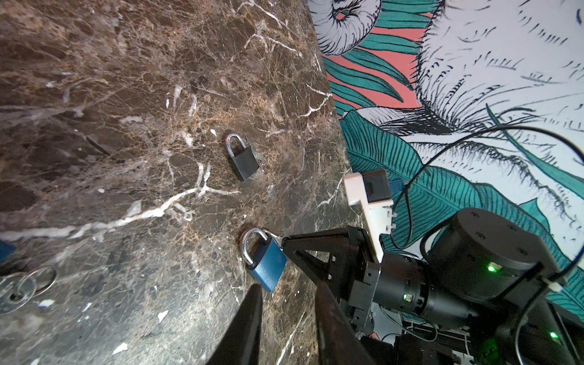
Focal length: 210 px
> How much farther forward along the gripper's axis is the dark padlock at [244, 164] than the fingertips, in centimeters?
Ignoring sideways offset, the dark padlock at [244, 164] is ahead of the fingertips along the tool axis by 15.9 cm.
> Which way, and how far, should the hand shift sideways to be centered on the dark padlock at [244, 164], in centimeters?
Compared with the fingertips, the dark padlock at [244, 164] sits off to the side by 4.6 cm to the left.
